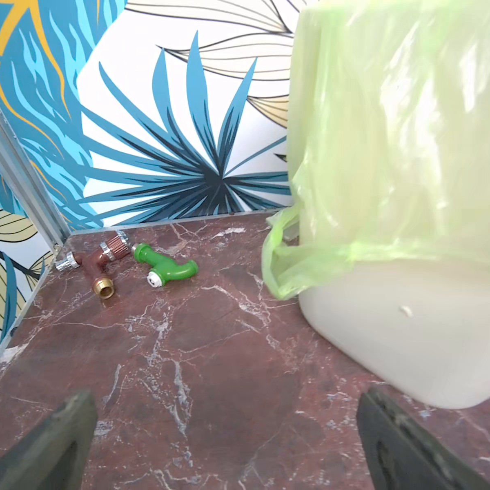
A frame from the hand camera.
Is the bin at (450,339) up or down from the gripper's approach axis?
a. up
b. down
b. down
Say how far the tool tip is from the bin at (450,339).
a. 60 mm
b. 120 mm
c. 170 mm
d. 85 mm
c. 170 mm
